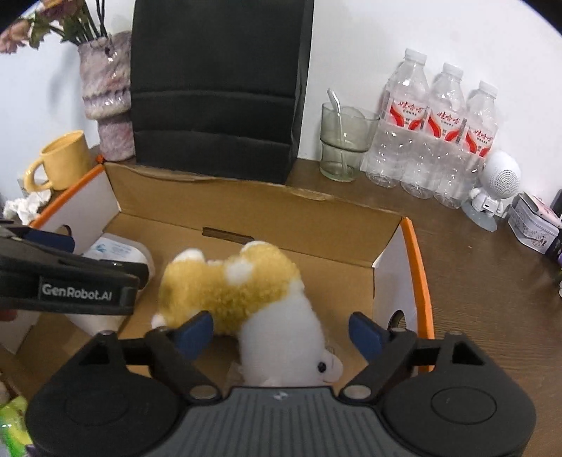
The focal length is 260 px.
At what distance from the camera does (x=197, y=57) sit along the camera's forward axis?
249 millimetres

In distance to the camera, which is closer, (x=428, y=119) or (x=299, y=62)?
(x=299, y=62)

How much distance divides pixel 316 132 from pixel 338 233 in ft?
0.799

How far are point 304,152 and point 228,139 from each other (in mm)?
149

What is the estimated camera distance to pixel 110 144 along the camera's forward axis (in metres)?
0.366

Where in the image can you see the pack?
[115,251]

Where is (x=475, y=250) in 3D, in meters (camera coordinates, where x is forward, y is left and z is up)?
(0.303, -0.280, 0.003)

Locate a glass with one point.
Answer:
(342, 140)

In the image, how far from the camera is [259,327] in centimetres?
15.0

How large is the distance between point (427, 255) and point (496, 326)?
0.411ft

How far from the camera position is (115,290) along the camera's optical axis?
0.110 metres

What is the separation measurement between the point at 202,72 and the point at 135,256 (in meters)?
0.245

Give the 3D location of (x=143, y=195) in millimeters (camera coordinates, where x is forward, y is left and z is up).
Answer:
(256, 154, 64)

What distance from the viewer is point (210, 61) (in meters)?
0.252

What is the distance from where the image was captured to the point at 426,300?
14.4cm

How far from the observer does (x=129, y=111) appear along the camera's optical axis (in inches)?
13.57

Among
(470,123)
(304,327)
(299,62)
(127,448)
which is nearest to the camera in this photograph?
(127,448)

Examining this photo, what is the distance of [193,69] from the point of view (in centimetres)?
26.2

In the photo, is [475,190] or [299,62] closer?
[299,62]
